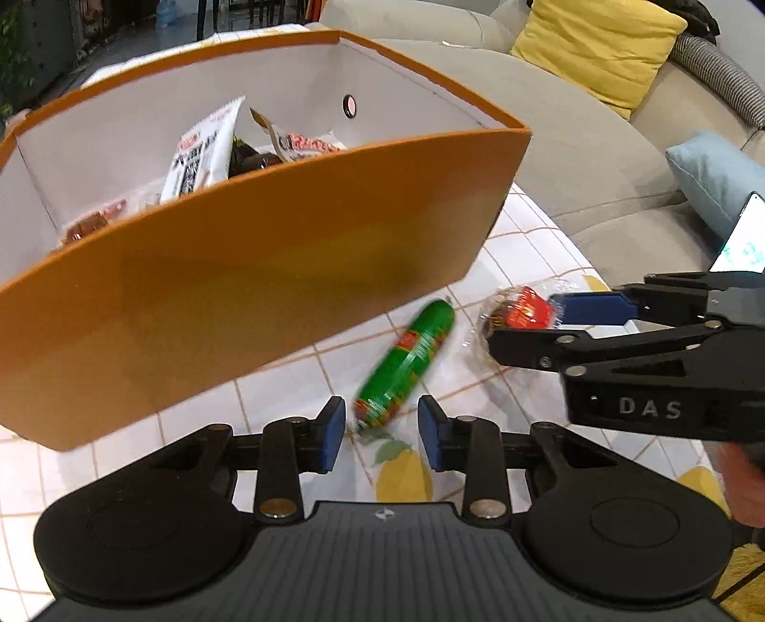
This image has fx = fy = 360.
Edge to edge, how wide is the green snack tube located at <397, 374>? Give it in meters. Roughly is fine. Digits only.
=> 0.02
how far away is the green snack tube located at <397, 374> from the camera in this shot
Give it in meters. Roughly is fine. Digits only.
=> 0.17
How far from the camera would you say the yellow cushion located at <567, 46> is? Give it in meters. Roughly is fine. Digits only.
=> 0.65
